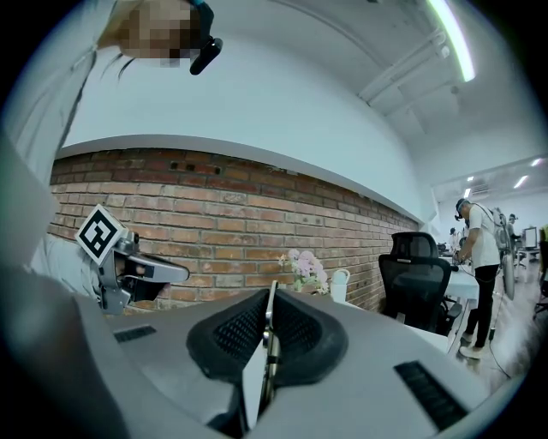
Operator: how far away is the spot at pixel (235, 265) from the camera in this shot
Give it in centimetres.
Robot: 50 cm
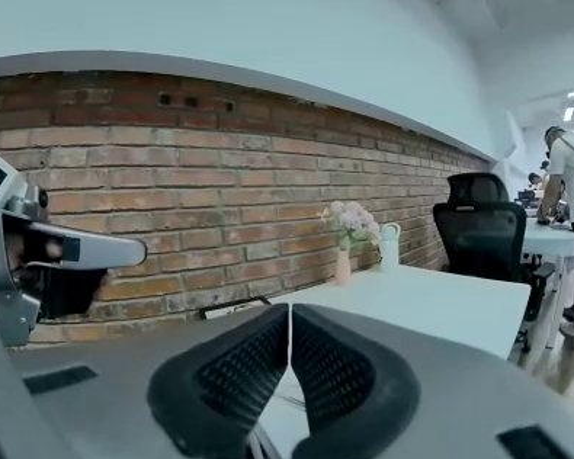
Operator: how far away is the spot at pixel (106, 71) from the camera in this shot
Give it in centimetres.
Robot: 41 cm
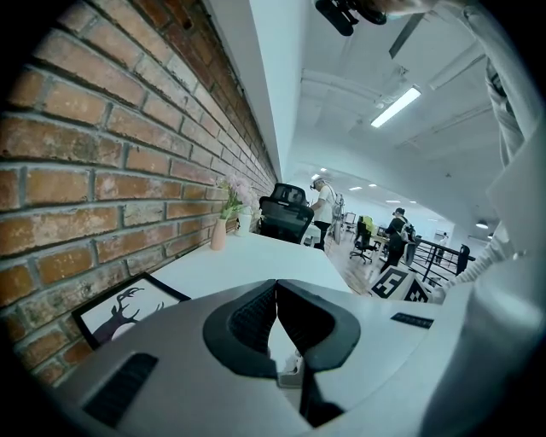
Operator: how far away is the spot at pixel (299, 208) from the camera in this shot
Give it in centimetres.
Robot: 105 cm
